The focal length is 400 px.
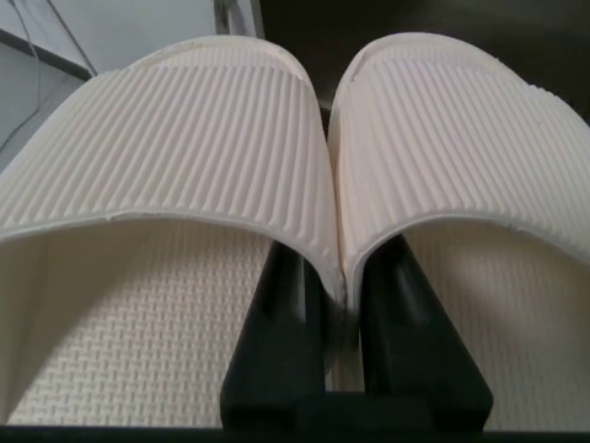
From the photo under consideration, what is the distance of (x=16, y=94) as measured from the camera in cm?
138.6

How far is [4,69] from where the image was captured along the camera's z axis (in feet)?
4.70

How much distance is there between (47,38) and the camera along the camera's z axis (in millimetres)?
1278

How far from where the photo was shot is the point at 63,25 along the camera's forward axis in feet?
3.66

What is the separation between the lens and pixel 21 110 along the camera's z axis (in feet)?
4.46

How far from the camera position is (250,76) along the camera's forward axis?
13.7 centimetres

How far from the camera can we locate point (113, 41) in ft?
3.56

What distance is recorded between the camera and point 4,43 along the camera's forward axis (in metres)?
1.48
